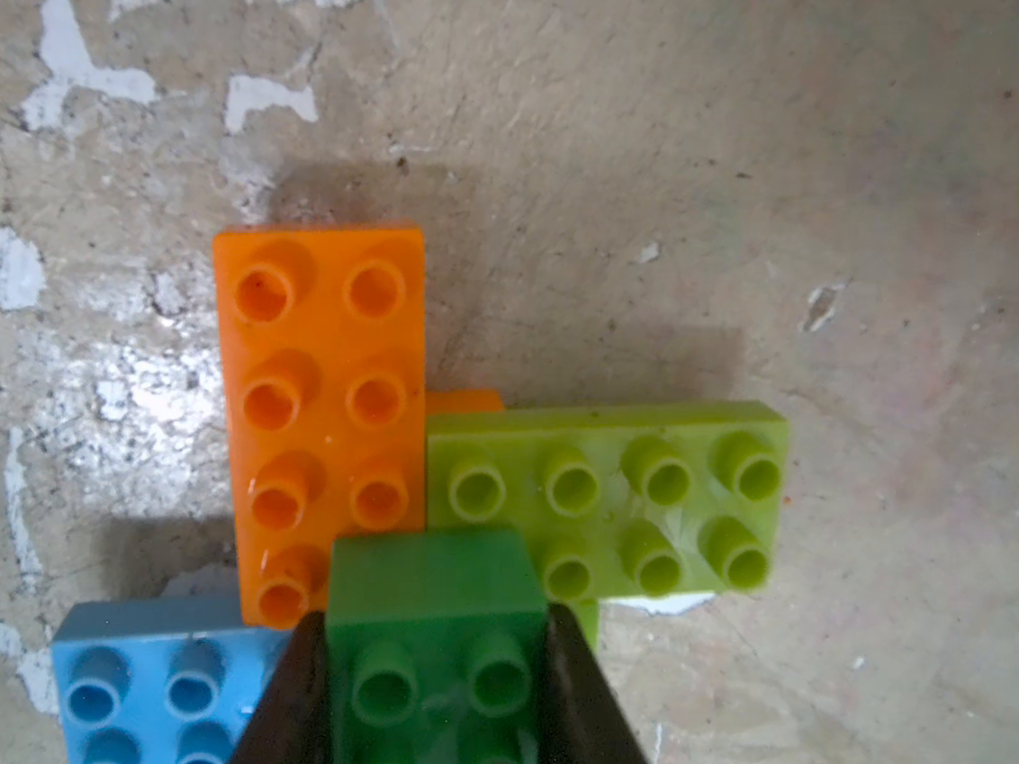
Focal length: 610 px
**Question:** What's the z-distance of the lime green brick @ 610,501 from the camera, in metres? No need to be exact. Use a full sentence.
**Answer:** In this image, the depth of the lime green brick @ 610,501 is roughly 0.10 m.

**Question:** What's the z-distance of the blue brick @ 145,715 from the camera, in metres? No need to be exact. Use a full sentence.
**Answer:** In this image, the depth of the blue brick @ 145,715 is roughly 0.11 m.

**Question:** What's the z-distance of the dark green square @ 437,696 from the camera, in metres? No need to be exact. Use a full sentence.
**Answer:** In this image, the depth of the dark green square @ 437,696 is roughly 0.09 m.

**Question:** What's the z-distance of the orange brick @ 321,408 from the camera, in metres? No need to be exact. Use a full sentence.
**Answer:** In this image, the depth of the orange brick @ 321,408 is roughly 0.10 m.

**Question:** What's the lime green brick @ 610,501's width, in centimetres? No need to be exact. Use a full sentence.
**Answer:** To fit around the lime green brick @ 610,501, the fingers should spread 3 cm.

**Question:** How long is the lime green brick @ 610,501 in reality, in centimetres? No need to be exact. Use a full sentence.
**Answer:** The longest side of the lime green brick @ 610,501 is approximately 6 cm.

